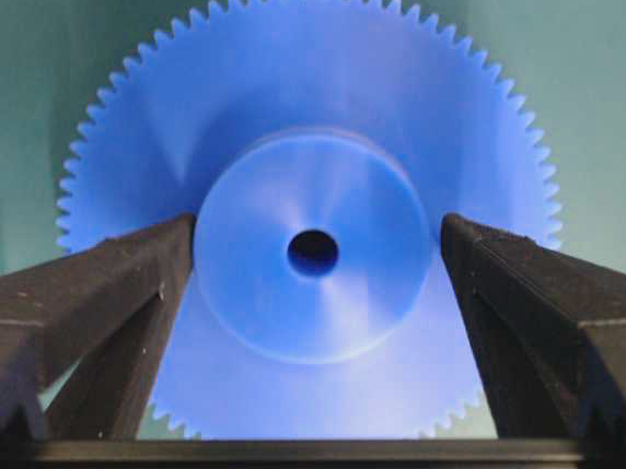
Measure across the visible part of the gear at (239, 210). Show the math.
True span: about 12.0 cm
Opposite edges: (65, 210), (556, 210)
Span in the image = 556 - 65 = 491 px
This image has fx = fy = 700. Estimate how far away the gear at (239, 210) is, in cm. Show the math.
Distance = focal length * true span / span in the image = 700 * 12.0 / 491 = 17.1 cm
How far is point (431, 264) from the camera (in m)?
0.177
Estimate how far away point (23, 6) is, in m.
0.171
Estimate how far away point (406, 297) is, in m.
0.171
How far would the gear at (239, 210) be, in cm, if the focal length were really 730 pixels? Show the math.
Distance = focal length * true span / span in the image = 730 * 12.0 / 491 = 17.8 cm
